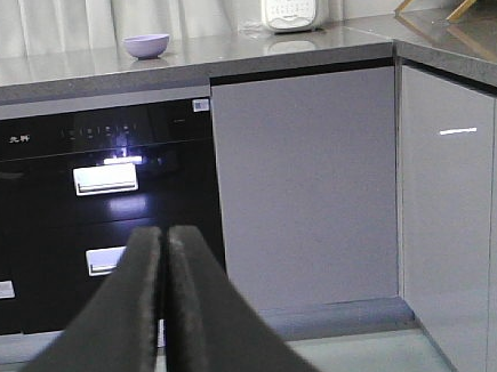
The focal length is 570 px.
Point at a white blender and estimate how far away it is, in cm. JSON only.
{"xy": [295, 2], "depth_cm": 173.3}
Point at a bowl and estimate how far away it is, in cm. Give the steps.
Pixel: (145, 47)
Edge pixels: (126, 46), (166, 46)
Size in pixels = 166 − 126 = 40 px
Actual size ≈ 11.5 cm
Distance = focal length × actual size / size in pixels = 570 × 11.5 / 40 = 163.9 cm
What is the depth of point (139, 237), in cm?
10.9
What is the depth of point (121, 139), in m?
1.436
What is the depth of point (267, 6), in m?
1.766
